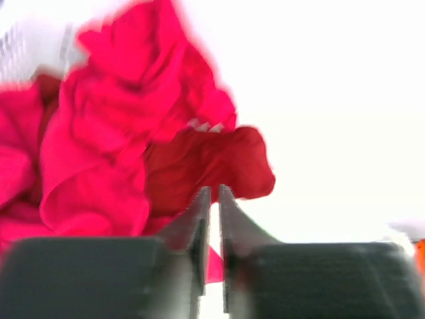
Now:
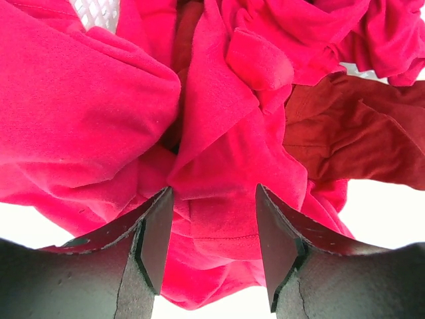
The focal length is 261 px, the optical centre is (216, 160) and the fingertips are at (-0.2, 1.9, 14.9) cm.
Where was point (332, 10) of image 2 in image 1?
[145, 95]
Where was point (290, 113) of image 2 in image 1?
[154, 164]
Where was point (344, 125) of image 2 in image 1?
[198, 165]
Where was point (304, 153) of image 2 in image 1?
[173, 191]
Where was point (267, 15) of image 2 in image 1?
[107, 102]
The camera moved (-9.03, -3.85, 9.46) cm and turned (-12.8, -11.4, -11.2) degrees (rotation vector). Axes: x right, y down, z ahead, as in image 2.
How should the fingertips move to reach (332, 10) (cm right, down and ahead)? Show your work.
Same point in image 1: (145, 95)
Lens distortion: small
With the camera's turn undone = (145, 95) rotated by (12.8, 11.4, 11.2) degrees = (215, 23)
Disparity in x = 215 - 332 = -117 px
Pixels from centre = 215 - 216 = -1 px
Depth = (focal length × move right - pixels from centre × move ahead) / disparity = (261 × (-9.03) - (-1) × 9.46) / (-117) = (-2356.83 - (-9.46)) / (-117) = -2347.37 / (-117) = 20.1 cm
Right of the camera ≈ 9.1 cm
Down from the camera ≈ -11.7 cm
Offset = (right, down, depth) - fingertips = (9.1, -11.7, 20.1) - (-0.2, 1.9, 14.9) = (9.3, -13.6, 5.2) cm
Between the fingers? no
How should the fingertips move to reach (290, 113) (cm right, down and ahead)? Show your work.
Same point in image 1: (154, 164)
Lens distortion: small
With the camera's turn undone = (154, 164) rotated by (12.8, 11.4, 11.2) degrees = (212, 99)
Disparity in x = 212 - 290 = -78 px
Pixels from centre = 212 - 216 = -4 px
Depth = (focal length × move right - pixels from centre × move ahead) / disparity = (261 × (-9.03) - (-4) × 9.46) / (-78) = (-2356.83 - (-37.84)) / (-78) = -2318.99 / (-78) = 29.7 cm
Right of the camera = (x - centre x) × depth / focal length = (290 - 216) × 29.7 / 261 = 8.4 cm
Down from the camera = (y - centre y) × depth / focal length = (113 - 160) × 29.7 / 261 = -5.3 cm
Offset = (right, down, depth) - fingertips = (8.4, -5.3, 29.7) - (-0.2, 1.9, 14.9) = (8.6, -7.2, 14.8) cm
Between the fingers? no
